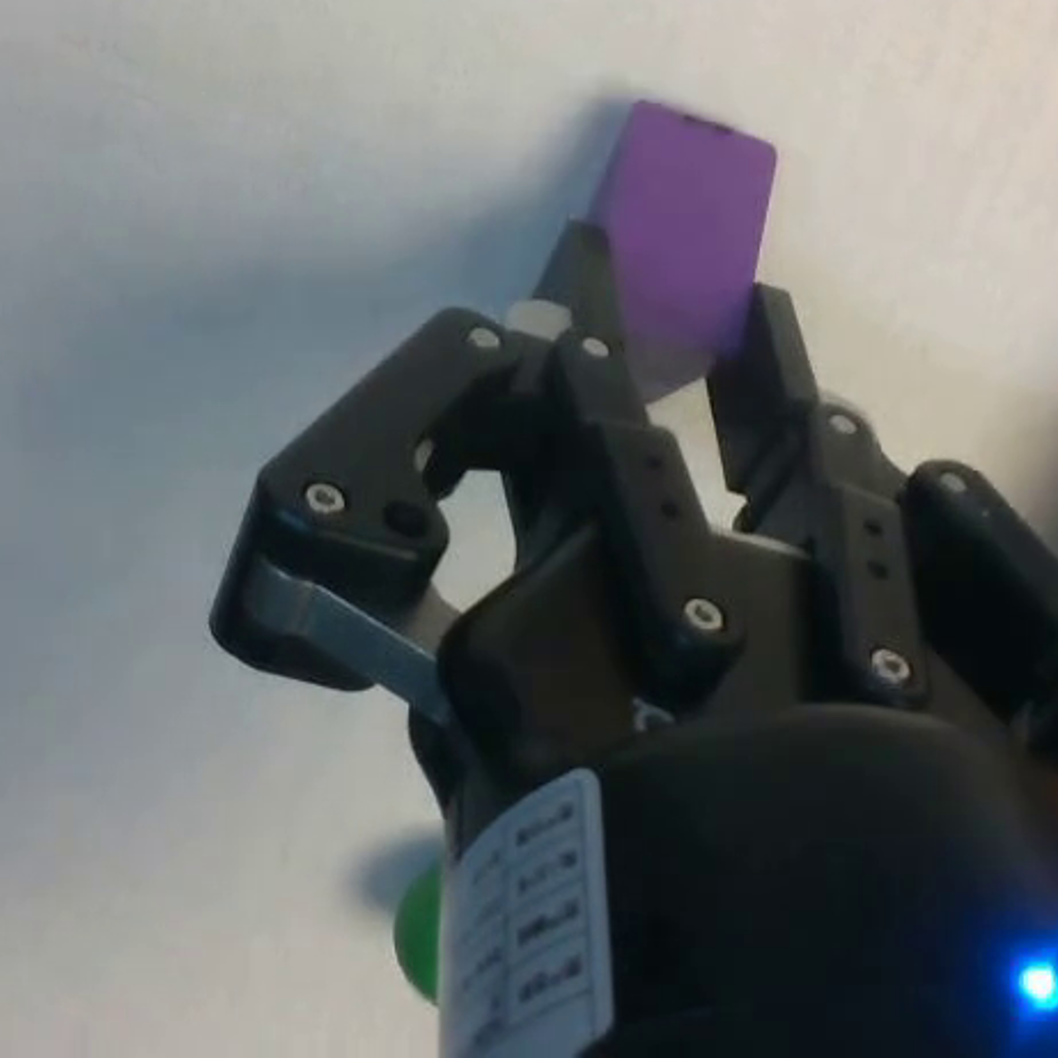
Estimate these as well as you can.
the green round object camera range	15 inches.
